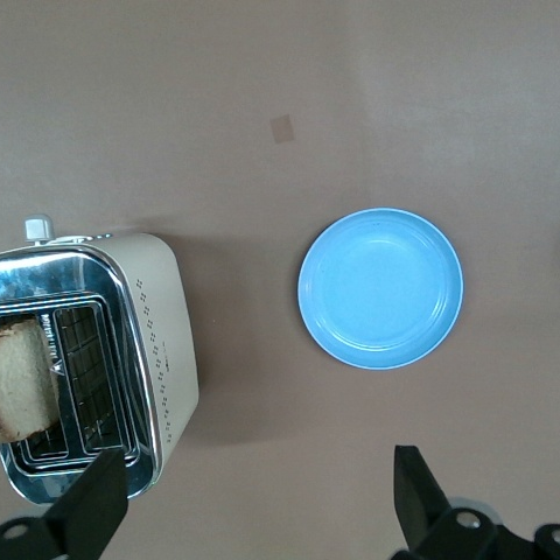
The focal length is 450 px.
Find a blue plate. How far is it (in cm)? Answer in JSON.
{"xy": [380, 287], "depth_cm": 56.0}
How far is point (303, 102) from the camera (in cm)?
53.1
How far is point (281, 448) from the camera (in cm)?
60.9
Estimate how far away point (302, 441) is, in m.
0.607
